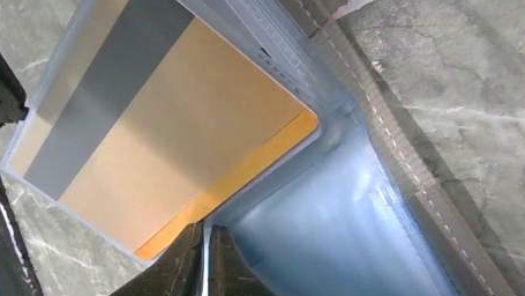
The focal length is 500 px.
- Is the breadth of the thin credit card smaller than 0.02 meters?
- No.
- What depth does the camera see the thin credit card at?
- 0.13 meters.
